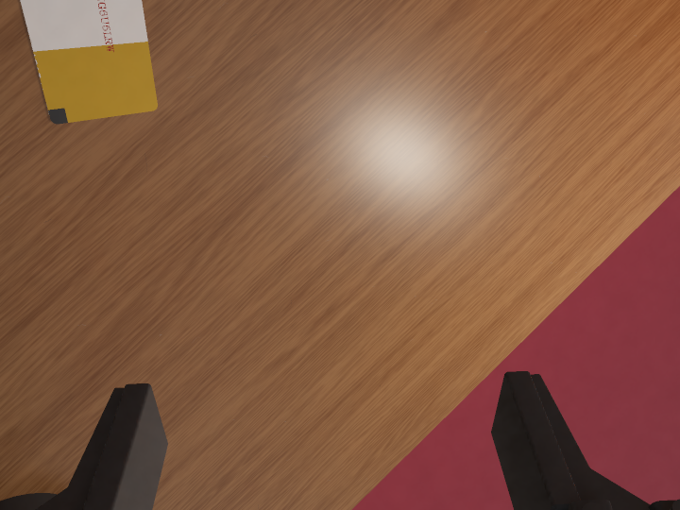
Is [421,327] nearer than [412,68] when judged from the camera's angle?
No

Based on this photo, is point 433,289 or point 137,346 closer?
point 137,346

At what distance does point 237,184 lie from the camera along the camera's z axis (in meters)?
0.36

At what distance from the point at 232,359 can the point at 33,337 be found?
136 millimetres

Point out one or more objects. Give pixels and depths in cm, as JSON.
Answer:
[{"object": "card", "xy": [91, 58], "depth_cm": 28.8}]

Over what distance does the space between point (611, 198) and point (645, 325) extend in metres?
1.87

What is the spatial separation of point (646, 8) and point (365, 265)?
0.32 metres

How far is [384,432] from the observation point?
567 mm

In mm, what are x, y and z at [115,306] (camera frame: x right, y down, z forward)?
(-139, 32, 359)

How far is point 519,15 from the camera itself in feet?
1.36

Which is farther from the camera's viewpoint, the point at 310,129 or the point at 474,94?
the point at 474,94

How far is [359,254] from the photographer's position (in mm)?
442

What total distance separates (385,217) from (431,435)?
1492mm

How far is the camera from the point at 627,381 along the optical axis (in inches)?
92.51

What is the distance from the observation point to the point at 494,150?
46.4 cm

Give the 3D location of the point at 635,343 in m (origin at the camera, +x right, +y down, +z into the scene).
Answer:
(1.135, 0.339, 2.221)

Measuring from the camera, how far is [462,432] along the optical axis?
187.2 cm

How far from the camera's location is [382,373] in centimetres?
52.3
